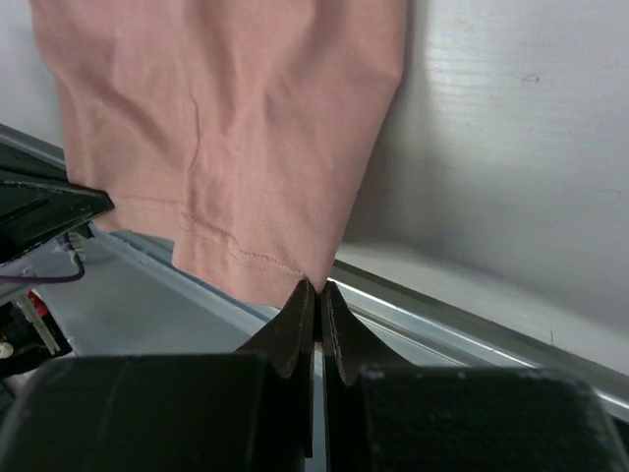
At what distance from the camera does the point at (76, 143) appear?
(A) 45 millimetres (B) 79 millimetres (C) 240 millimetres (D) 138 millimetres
(C)
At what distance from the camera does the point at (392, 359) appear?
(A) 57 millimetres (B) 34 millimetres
(B)
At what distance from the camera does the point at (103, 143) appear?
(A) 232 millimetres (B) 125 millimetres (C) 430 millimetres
(A)
